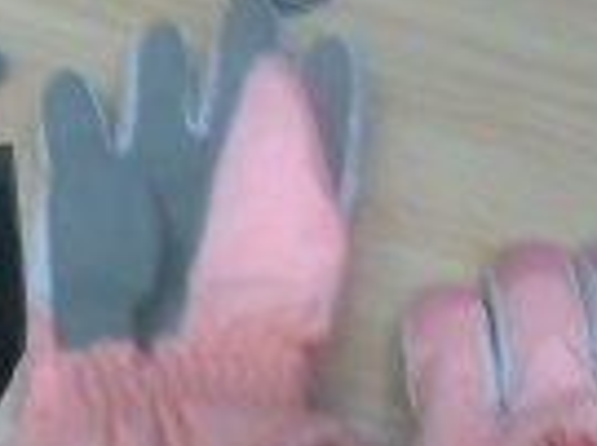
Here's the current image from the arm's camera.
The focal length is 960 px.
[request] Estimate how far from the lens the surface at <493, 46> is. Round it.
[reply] About 39 cm.
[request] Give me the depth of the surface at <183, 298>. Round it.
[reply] About 27 cm.
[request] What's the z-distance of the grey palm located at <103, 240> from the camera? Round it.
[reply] About 29 cm.
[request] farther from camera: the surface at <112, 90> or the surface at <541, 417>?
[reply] The surface at <112, 90>.
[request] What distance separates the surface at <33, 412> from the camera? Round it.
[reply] About 25 cm.
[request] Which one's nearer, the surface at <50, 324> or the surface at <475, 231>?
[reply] The surface at <50, 324>.
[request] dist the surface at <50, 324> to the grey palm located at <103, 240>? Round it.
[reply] About 3 cm.
